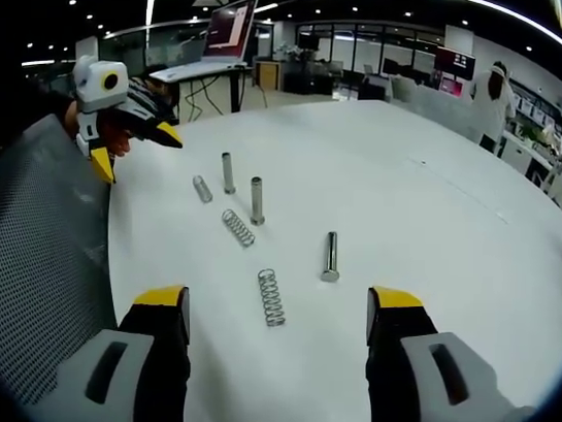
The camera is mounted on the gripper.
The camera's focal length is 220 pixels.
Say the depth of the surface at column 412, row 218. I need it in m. 0.276 meters
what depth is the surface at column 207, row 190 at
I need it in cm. 29.6 centimeters
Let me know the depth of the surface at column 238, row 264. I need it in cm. 21.2 centimeters
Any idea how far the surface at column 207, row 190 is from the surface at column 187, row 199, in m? 0.033 meters
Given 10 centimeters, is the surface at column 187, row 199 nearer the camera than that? no
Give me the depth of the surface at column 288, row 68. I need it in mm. 4147 millimeters
